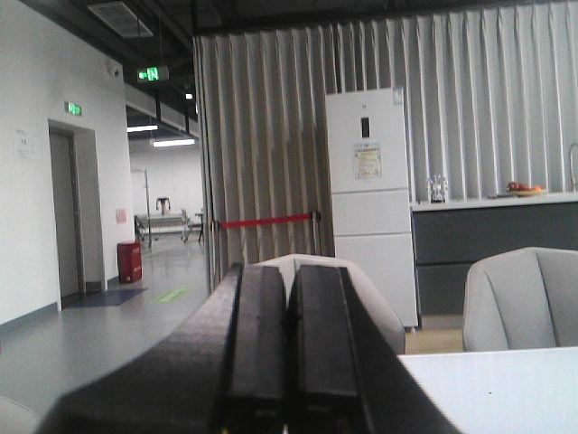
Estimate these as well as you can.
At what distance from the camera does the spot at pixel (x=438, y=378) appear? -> 31.0 inches
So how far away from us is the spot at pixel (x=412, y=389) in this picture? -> 2.9 inches
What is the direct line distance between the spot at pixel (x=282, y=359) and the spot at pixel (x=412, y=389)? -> 0.9 inches
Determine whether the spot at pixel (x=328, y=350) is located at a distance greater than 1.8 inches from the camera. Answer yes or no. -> Yes
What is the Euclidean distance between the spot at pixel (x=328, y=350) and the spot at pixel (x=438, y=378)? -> 31.7 inches
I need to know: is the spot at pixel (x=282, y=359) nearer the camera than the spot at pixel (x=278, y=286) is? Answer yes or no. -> Yes
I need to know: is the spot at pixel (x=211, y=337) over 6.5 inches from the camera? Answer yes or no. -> No
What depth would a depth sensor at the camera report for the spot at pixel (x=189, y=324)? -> 3.4 inches
